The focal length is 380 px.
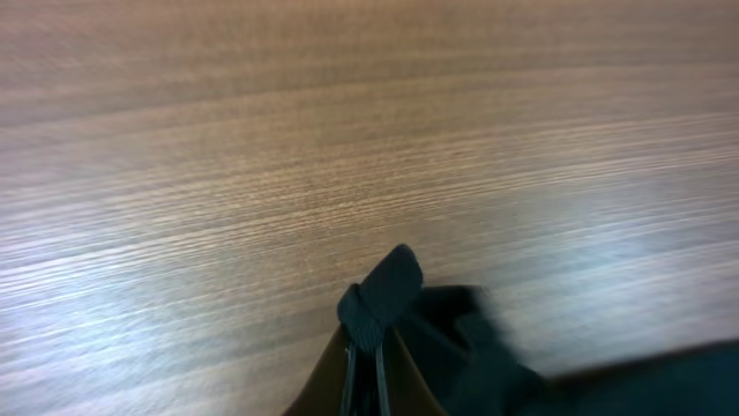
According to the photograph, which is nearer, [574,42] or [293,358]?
[293,358]

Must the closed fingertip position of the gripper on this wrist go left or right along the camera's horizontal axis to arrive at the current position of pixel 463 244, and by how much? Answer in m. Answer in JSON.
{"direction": "right", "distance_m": 0.055}

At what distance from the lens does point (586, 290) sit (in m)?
0.22

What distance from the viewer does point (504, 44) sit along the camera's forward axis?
25.4 centimetres

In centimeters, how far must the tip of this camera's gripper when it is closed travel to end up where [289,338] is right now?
10.7

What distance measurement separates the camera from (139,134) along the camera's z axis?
200mm

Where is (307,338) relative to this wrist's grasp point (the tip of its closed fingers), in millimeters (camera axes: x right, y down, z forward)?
(-31, 32, 95)

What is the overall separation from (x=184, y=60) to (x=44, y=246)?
12.0 centimetres

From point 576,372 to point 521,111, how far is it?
0.527 feet

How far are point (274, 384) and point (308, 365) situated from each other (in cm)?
1.8

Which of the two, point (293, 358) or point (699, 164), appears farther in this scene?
point (699, 164)

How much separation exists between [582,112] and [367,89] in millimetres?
147

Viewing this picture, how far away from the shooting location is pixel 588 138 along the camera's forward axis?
24.8cm

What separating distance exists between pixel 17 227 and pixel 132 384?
0.10m

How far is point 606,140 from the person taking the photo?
0.25 meters

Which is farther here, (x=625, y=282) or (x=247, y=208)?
(x=625, y=282)

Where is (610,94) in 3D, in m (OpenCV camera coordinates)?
(0.168, -0.080, 0.260)

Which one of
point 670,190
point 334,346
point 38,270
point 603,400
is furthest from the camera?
point 670,190

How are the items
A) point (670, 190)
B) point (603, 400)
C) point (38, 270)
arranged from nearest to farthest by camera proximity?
point (38, 270) < point (603, 400) < point (670, 190)

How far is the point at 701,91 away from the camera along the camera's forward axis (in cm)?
27.4

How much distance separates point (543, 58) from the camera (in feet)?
0.84

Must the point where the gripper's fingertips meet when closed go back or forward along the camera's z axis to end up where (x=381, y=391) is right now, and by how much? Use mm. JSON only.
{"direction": "back", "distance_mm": 33}

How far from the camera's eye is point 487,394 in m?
0.20

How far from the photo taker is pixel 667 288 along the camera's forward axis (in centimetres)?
23.2

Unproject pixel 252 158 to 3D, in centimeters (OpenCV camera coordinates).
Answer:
(-6.5, -2.8, 20.7)

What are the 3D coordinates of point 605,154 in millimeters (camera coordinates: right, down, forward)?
(156, -36, 247)

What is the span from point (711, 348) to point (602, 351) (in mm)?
75
